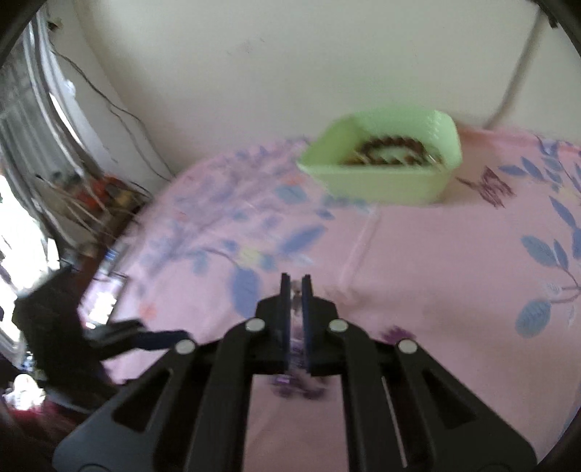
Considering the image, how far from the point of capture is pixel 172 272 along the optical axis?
28.9cm

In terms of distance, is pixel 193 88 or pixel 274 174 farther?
pixel 193 88

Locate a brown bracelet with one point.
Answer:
(390, 147)

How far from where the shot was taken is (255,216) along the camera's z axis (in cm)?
29.7

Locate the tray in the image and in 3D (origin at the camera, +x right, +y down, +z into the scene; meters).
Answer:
[381,182], at (0.080, -0.043, 0.191)

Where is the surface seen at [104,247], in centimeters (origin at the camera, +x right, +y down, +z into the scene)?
(-65.5, 6.2, 56.4)

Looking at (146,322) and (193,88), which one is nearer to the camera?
(146,322)

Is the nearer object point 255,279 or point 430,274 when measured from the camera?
point 430,274

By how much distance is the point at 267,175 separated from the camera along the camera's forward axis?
37.3 cm

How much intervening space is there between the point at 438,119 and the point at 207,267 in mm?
359

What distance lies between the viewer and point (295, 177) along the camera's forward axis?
0.329 m

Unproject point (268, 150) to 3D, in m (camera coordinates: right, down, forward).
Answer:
(-0.056, -0.169, 0.453)

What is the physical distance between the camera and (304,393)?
0.125 meters

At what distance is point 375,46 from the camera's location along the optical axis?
0.697 ft

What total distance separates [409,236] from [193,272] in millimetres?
255

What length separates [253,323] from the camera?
0.080 metres

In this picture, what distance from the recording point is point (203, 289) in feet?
0.785

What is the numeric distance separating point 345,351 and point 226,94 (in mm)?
479

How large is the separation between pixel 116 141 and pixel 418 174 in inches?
33.91
